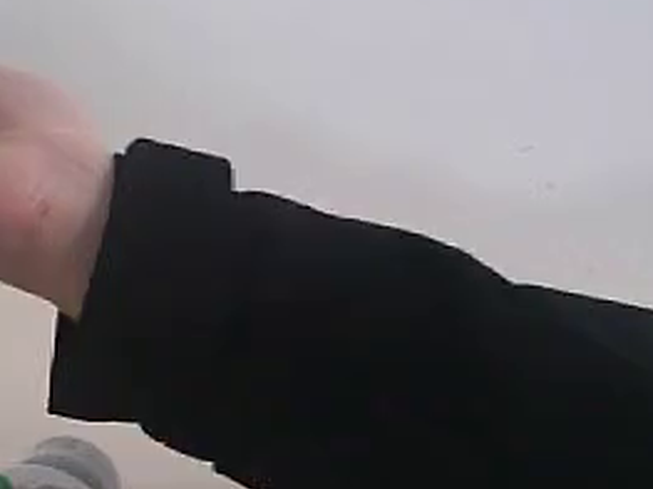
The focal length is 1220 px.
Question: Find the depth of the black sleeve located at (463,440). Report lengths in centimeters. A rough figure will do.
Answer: 34 centimeters.

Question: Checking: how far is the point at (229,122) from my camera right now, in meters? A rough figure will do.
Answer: 0.70 meters.

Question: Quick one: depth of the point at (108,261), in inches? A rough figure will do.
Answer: 13 inches.

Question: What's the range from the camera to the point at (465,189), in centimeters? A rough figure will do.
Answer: 71 centimeters.

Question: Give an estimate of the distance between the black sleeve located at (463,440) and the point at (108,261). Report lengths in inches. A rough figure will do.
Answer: 4 inches.

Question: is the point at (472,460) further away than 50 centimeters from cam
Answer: No.

